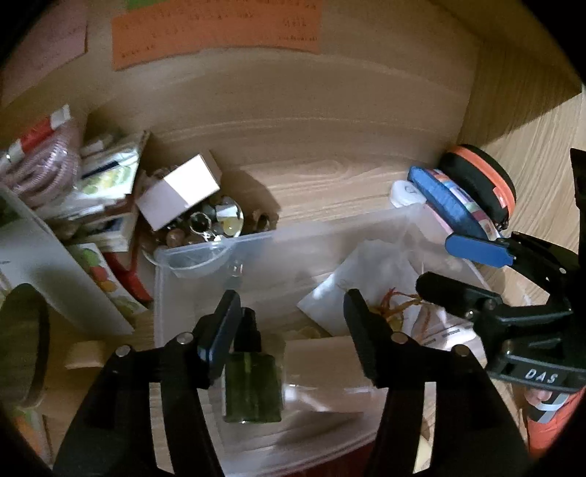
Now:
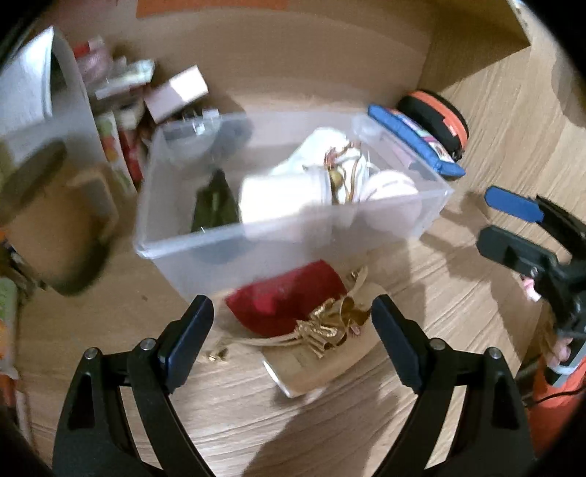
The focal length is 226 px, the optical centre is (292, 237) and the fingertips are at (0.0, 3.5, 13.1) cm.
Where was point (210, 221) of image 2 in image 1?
[245, 396]
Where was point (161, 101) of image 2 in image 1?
[159, 207]
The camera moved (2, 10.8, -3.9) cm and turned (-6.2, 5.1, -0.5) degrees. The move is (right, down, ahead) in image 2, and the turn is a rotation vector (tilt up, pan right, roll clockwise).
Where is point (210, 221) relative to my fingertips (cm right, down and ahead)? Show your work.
Same point in image 1: (245, 396)
Lens distortion: too large to triangulate
Estimated depth ≈ 15.7 cm
Right of the camera ≈ -6.0 cm
Down from the camera ≈ -1.2 cm
From the fingertips = (right, down, depth) - fingertips = (-6.0, -1.2, 15.7) - (0.0, 3.5, 13.1) = (-6.0, -4.7, 2.6) cm
Between the fingers? no
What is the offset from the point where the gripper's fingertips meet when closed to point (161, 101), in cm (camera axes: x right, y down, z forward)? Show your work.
Same point in image 1: (159, 207)
Lens distortion: too large to triangulate
Estimated depth ≈ 18.9 cm
Right of the camera ≈ -14.9 cm
Down from the camera ≈ -15.5 cm
From the fingertips = (right, down, depth) - fingertips = (-14.9, -15.5, 18.9) - (0.0, 3.5, 13.1) = (-14.9, -19.0, 5.8) cm
Between the fingers? no
